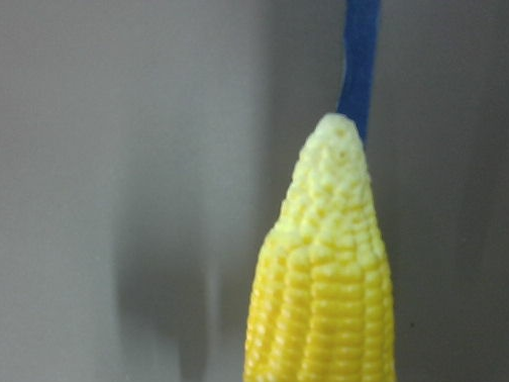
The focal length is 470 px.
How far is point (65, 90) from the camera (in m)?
0.154
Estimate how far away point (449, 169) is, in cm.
15.2
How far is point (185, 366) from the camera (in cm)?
17.5
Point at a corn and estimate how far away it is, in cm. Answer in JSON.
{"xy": [316, 343], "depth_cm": 11.6}
